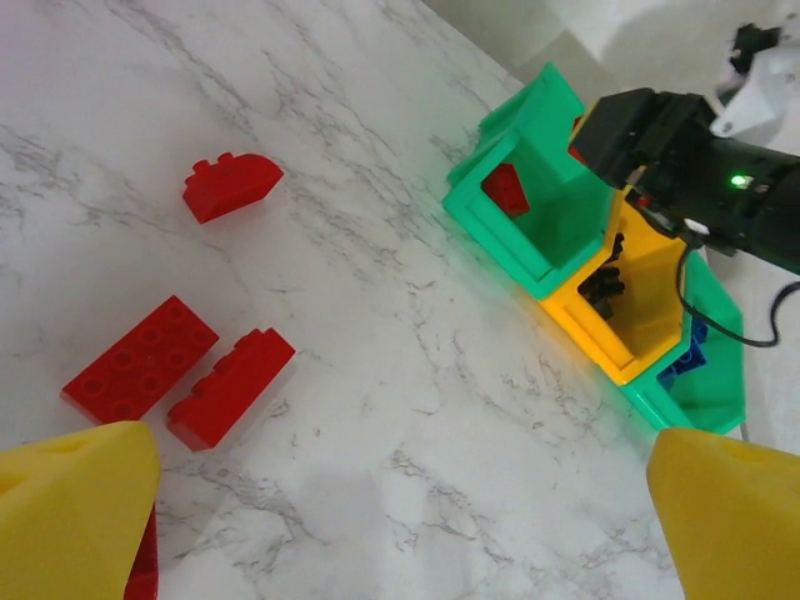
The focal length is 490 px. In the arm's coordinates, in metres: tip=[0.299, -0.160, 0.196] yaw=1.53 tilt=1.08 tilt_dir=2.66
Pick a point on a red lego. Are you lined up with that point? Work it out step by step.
Red lego: pixel (201, 419)
Spot straight below the gripper: (162, 479)
Error right in the picture ≈ 0.005 m
Error up in the picture ≈ 0.025 m
Picture right, in the arm's axes = (cos(yaw), sin(yaw)) = (cos(1.53), sin(1.53)) = (0.041, 0.999)
Picture up, in the arm's axes = (-sin(yaw), cos(yaw)) = (-0.999, 0.041)
Move = error right × picture right + error up × picture up = 0.005 × (0.041, 0.999) + 0.025 × (-0.999, 0.041) = (-0.025, 0.006) m
Target = tip + move = (0.299, -0.160) + (-0.025, 0.006) = (0.274, -0.154) m
Length of the move = √((-0.025)² + 0.006²) = 0.026 m
Lined up (within 0.02 m)? 0.026 ≥ 0.02, so no
